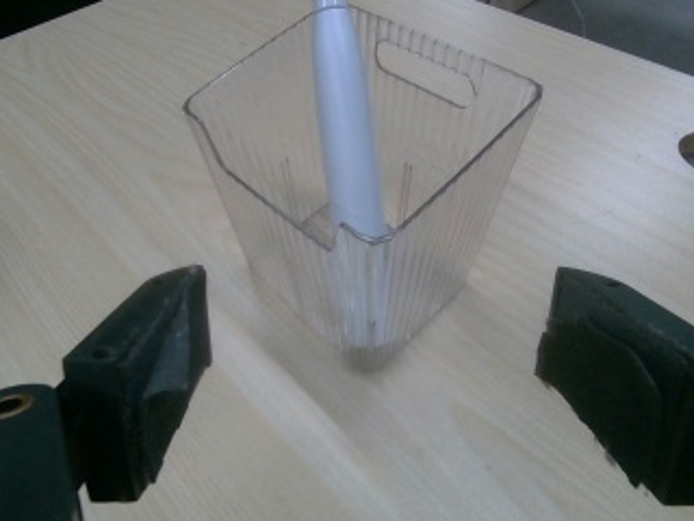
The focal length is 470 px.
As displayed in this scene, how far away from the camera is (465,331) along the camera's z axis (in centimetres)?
24.3

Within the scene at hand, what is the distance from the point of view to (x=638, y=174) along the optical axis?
12.26 inches

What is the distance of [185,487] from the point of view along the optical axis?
7.84 inches

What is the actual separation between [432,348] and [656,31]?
1.83 meters

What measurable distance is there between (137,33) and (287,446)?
41.7cm

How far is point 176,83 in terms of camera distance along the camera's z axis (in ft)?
1.27

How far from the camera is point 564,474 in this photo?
201 millimetres

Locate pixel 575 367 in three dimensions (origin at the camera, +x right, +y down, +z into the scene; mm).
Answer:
(43, 20, 89)

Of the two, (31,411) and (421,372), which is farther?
(421,372)

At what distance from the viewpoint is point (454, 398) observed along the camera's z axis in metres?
0.22

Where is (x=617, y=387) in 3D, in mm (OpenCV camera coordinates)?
(45, 21, 79)

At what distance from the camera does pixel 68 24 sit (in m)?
0.46

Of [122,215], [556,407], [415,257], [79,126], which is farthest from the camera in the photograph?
[79,126]

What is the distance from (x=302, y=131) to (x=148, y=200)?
12.4 cm

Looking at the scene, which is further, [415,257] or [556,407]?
[556,407]

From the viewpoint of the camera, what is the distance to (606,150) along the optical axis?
1.068ft

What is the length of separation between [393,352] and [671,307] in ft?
0.49

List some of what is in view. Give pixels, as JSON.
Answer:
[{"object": "clear ribbed plastic cup", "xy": [428, 265]}]
